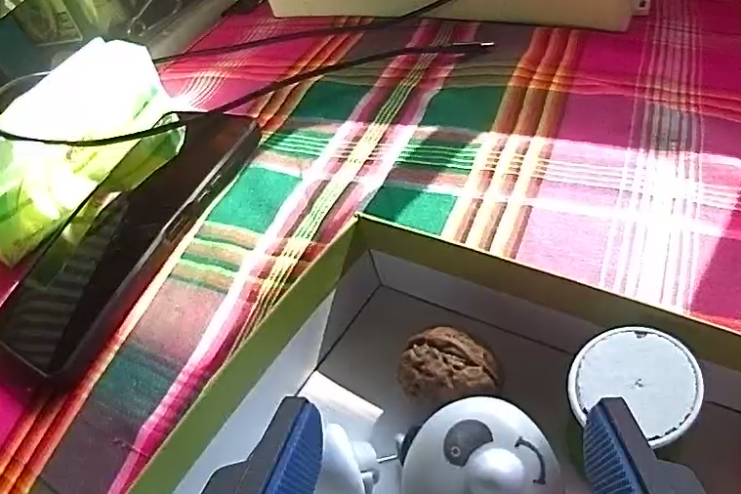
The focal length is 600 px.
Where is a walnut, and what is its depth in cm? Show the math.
Pixel: (443, 364)
Edges: (398, 374), (493, 353)
Span in pixels = √((493 - 398)² + (374 - 353)²) = 97 px
Physical span ≈ 2.7 cm
Depth = focal length · physical span / span in pixels = 600 · 2.7 / 97 = 16.7 cm
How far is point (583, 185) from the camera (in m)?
0.236
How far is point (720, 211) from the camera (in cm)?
21.7
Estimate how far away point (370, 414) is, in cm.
18.1
